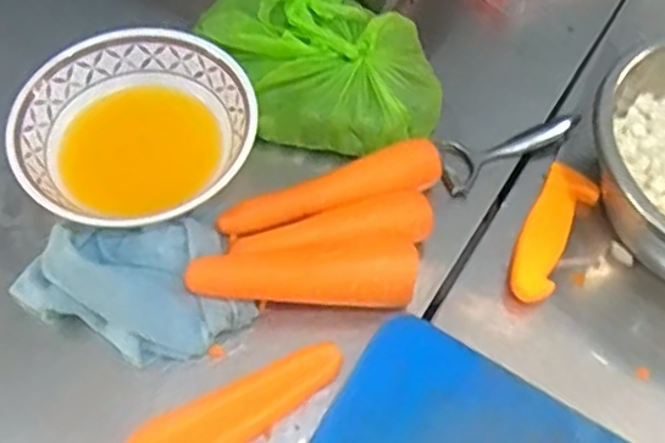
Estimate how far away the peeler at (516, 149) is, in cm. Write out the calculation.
Edges: (436, 146), (580, 116)
Actual size ≈ 13.6 cm
Size in pixels = sqrt((580 - 436)^2 + (146 - 116)^2) = 147 px
Focal length ≈ 750 px
Depth = focal length * actual size / size in pixels = 750 * 13.6 / 147 = 69.4 cm
